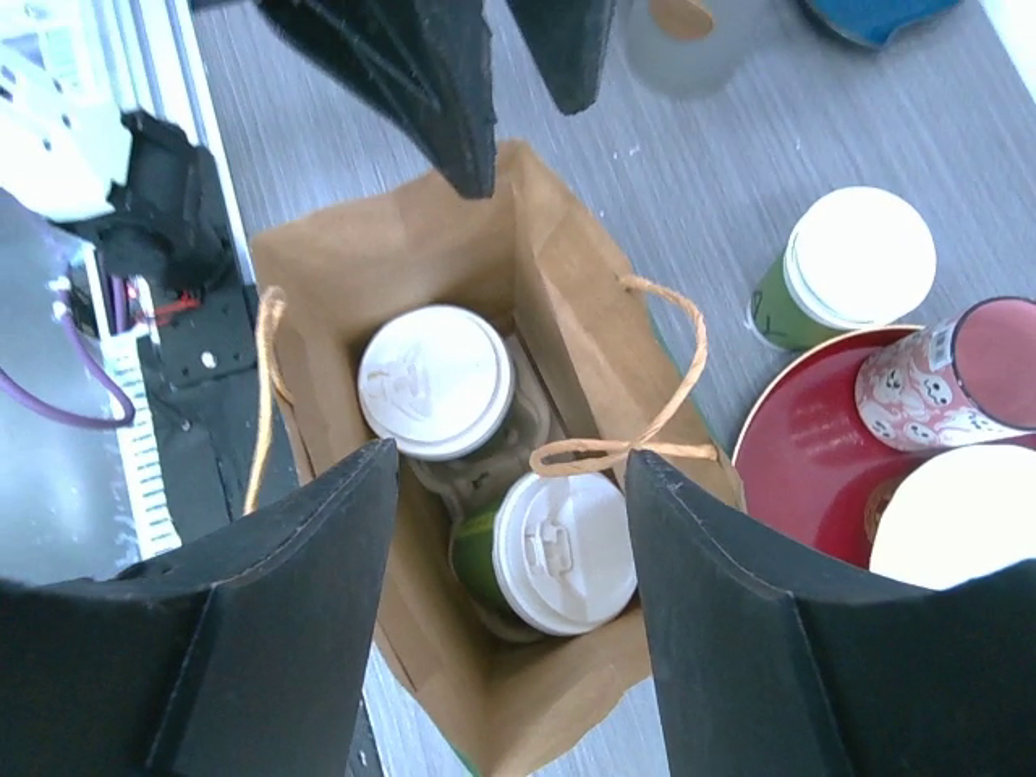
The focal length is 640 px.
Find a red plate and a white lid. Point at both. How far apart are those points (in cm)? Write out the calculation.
Red plate: at (811, 465), depth ~ 48.8 cm
White lid: at (437, 373), depth ~ 35.4 cm
Gap across the image ~ 28.0 cm
Depth gap = 48.8 - 35.4 = 13.4 cm
Distance = sqrt(gap across the image**2 + depth gap**2) = sqrt(28.0**2 + 13.4**2) = 31.0 cm
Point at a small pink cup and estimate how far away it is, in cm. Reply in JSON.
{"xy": [955, 384], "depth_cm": 38.5}
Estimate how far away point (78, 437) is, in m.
0.478
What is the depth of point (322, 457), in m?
0.246
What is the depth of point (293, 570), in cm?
8.3
